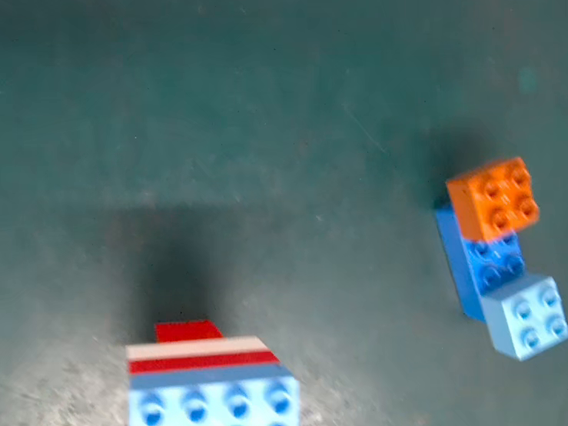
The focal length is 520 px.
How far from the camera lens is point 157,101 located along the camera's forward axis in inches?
10.50

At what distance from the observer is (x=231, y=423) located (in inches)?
7.23

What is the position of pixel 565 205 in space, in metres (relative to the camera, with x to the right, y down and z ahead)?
(0.163, -0.001, 0.340)

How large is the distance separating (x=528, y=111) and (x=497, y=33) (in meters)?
0.045

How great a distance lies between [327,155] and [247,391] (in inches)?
5.74

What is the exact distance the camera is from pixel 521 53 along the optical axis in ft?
1.079

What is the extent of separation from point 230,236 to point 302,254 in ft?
0.137

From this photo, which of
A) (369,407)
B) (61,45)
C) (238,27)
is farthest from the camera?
(369,407)

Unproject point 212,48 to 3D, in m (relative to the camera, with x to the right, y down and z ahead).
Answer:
(-0.039, -0.079, 0.275)

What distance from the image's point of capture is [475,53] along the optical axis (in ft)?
1.051

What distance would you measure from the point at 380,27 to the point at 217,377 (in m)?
0.203

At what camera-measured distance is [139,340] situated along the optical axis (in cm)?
26.5

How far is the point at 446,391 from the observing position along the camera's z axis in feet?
1.050

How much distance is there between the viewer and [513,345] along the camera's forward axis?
0.949ft

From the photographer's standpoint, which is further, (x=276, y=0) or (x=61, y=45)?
(x=276, y=0)

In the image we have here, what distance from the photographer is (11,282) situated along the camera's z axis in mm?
245

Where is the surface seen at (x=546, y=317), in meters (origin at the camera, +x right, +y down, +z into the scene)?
(0.135, 0.054, 0.294)

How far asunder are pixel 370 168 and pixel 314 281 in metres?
0.067

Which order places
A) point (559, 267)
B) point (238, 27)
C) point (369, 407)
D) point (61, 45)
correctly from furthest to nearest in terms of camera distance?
point (559, 267)
point (369, 407)
point (238, 27)
point (61, 45)

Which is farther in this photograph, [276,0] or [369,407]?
[369,407]

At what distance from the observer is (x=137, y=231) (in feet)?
0.866

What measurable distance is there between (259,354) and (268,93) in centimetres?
13.3
